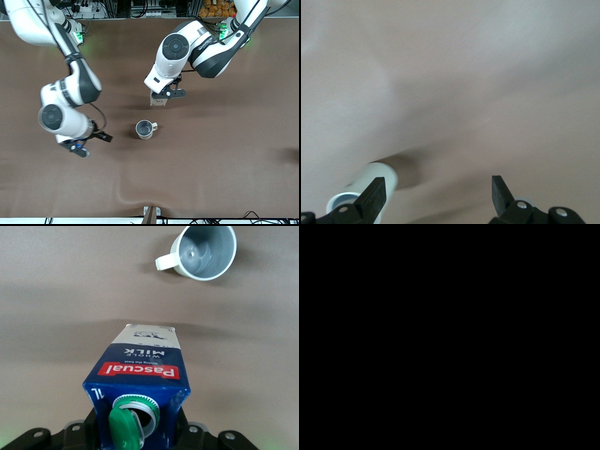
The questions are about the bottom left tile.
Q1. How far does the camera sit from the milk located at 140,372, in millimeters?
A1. Roughly 137 millimeters.

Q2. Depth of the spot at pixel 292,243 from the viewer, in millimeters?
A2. Approximately 361 millimeters.

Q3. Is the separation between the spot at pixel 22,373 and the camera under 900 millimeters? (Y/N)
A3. Y.

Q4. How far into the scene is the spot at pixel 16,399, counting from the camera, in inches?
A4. It's roughly 17.6 inches from the lens.

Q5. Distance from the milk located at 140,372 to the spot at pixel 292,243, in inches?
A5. Close to 15.8 inches.

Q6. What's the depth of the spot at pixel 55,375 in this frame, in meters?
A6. About 0.430 meters.

